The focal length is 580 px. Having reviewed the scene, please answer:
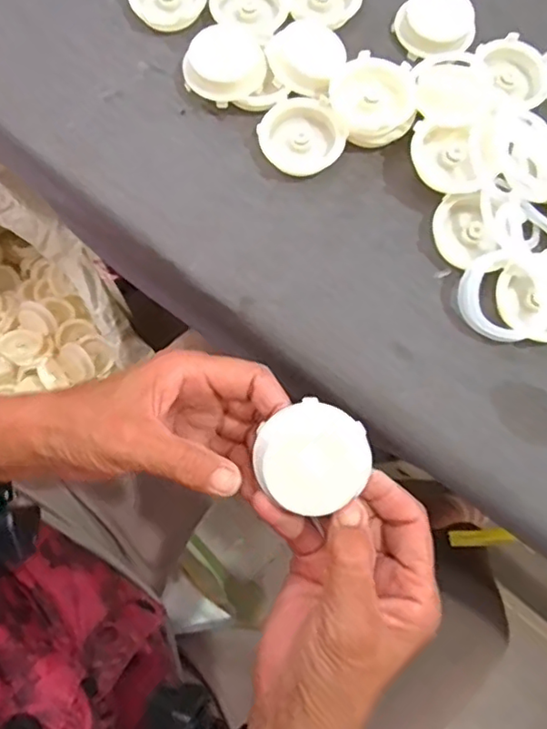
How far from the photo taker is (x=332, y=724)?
0.935ft

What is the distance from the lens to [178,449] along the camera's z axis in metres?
0.290

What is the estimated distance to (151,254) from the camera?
1.273 feet

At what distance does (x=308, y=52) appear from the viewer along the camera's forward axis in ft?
1.296

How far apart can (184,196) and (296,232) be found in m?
0.081

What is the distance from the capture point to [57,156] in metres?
0.395

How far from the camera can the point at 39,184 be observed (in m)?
0.426

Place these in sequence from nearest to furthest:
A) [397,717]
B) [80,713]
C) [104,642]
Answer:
1. [80,713]
2. [104,642]
3. [397,717]

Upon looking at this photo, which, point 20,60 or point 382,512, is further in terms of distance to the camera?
point 20,60

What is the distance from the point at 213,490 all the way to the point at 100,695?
0.533 feet

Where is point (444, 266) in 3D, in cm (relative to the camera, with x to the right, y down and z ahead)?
(11.6, -6.8, 39.9)

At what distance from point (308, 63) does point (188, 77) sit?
86 mm

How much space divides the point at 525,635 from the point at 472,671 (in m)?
0.560

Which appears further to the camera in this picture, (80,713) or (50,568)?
(50,568)

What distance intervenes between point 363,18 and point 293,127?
12.1cm

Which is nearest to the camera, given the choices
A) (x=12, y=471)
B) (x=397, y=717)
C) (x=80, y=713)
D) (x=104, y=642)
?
(x=80, y=713)

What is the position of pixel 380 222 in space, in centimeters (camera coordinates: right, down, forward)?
(7.4, -9.9, 40.2)

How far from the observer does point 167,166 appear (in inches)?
15.49

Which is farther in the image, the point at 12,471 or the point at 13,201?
the point at 13,201

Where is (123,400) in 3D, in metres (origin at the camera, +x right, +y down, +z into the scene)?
(-0.079, 0.018, 0.300)

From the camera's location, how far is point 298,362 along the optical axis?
37.9 centimetres

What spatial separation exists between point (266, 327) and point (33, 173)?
8.62 inches

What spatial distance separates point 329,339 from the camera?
381mm
